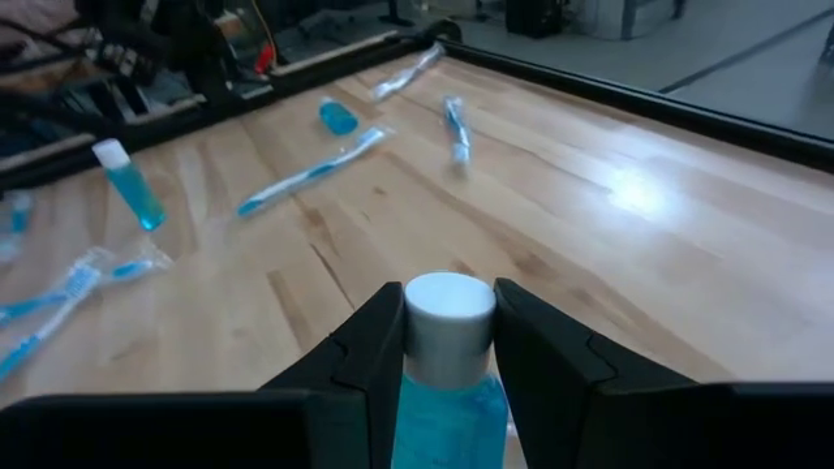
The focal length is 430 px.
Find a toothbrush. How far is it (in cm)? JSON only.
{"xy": [374, 134], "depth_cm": 49.4}
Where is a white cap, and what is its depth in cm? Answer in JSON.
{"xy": [450, 300], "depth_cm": 10.3}
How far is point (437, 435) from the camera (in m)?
0.11
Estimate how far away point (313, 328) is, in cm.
29.5
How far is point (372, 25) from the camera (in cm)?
471.5
